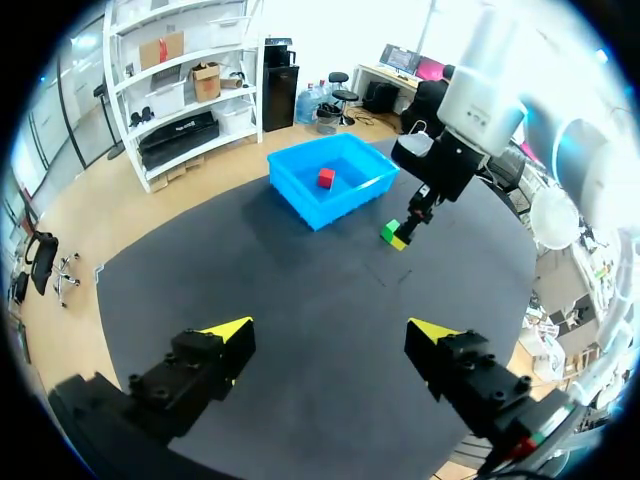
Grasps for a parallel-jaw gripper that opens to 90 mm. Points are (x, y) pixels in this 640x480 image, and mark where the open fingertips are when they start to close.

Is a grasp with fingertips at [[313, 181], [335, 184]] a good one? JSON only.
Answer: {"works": true}

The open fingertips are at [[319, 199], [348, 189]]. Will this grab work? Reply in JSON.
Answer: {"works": false, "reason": "misses"}

